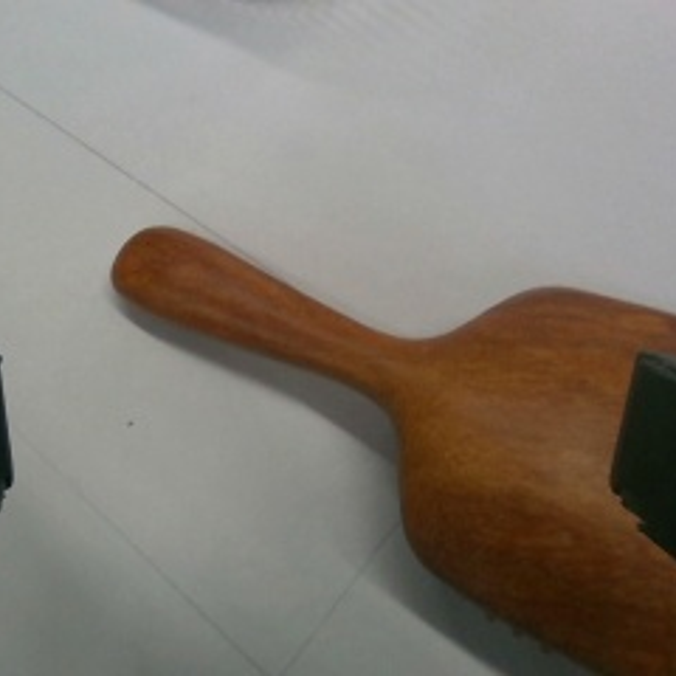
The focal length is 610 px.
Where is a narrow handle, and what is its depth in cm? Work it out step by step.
Position in the image: (176, 274)
Endpoints: (245, 345), (271, 276)
Size in the image = sqrt((271 - 245)**2 + (345 - 276)**2) = 74 px
True size ~ 2.2 cm
Distance from the camera = focal length * true size / size in the image = 610 * 2.2 / 74 = 18.1 cm
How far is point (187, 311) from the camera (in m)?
0.184
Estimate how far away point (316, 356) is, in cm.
16.7
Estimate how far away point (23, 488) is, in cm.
18.8
